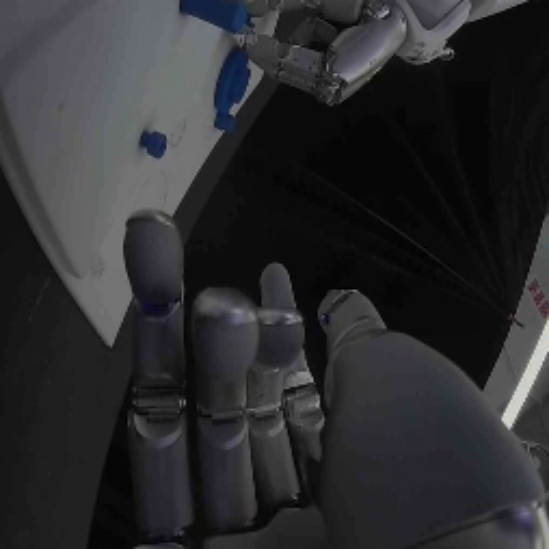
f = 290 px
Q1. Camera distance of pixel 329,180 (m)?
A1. 0.879 meters.

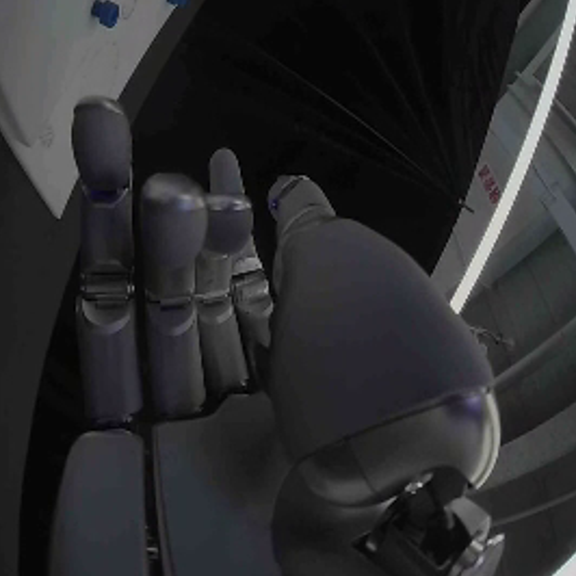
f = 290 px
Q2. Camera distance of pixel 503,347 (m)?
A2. 2.315 meters.

